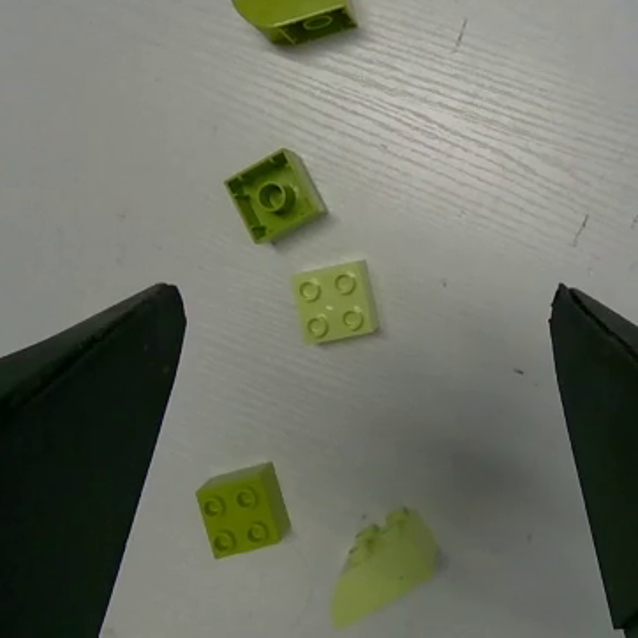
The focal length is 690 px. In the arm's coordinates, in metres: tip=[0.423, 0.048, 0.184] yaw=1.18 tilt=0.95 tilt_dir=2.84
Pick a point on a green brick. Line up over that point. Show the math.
Green brick: at (275, 196)
Where the gripper would land: (424, 281)
Gap right in the picture ≈ -0.065 m
Gap up in the picture ≈ 0.037 m
Picture right, in the arm's axes = (cos(yaw), sin(yaw)) = (cos(1.18), sin(1.18)) = (0.381, 0.925)
Picture up, in the arm's axes = (-sin(yaw), cos(yaw)) = (-0.925, 0.381)
Move = gap right * picture right + gap up * picture up = -0.065 * (0.381, 0.925) + 0.037 * (-0.925, 0.381) = (-0.059, -0.046) m
Goal = tip + move = (0.423, 0.048) + (-0.059, -0.046) = (0.364, 0.002) m
Length of the move = sqrt((-0.059)^2 + (-0.046)^2) = 0.075 m
Lined up before the move (within 0.02 m)? 0.075 >= 0.02, so no
